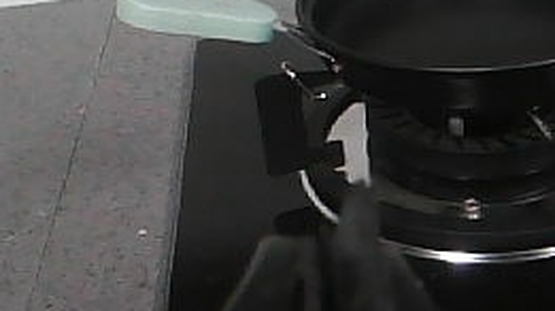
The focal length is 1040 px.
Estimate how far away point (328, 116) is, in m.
0.50
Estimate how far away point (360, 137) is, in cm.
50.3
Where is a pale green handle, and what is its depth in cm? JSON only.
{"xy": [179, 11], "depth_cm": 41.5}
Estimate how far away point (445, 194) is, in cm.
45.1
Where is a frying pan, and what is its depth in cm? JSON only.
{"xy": [462, 18], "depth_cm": 50.8}
